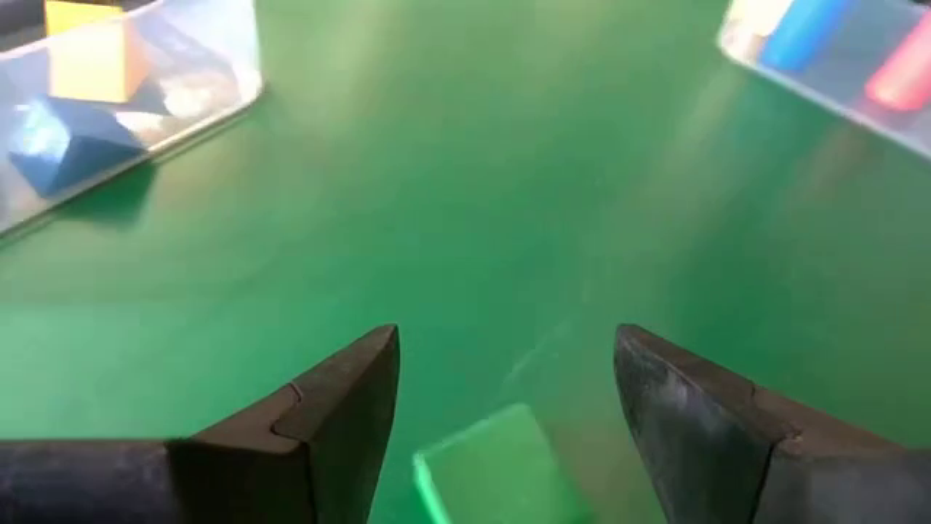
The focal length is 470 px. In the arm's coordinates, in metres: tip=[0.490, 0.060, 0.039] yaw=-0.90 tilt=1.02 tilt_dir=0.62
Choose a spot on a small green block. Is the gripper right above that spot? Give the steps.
Small green block: pixel (488, 466)
Spot straight below the gripper: (491, 415)
Error right in the image ≈ -0.005 m
Error up in the image ≈ -0.023 m
Image right, in the arm's axes = (cos(yaw), sin(yaw)) = (cos(-0.90), sin(-0.90)) = (0.622, -0.783)
Image up, in the arm's axes = (-sin(yaw), cos(yaw)) = (0.783, 0.622)
Move = error right × image right + error up × image up = -0.005 × (0.622, -0.783) + (-0.023) × (0.783, 0.622) = (-0.021, -0.010) m
Target = tip + move = (0.490, 0.060) + (-0.021, -0.010) = (0.469, 0.050) m
Distance to move = √((-0.021)² + (-0.010)²) = 0.023 m
Lined up (within 0.02 m)? 0.023 ≥ 0.02, so no
